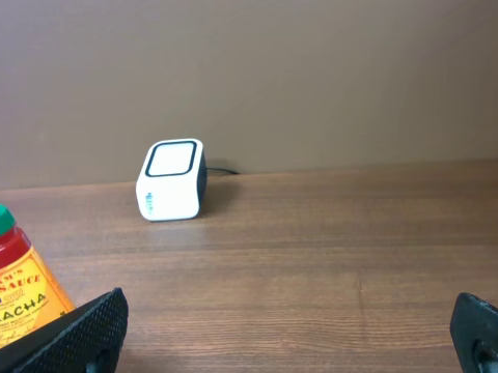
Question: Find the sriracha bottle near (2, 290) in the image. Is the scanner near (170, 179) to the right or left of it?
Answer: Right

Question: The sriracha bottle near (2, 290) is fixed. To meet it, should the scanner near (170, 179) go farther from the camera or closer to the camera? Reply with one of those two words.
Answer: Closer

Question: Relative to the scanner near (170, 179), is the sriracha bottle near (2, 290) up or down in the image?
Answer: Down

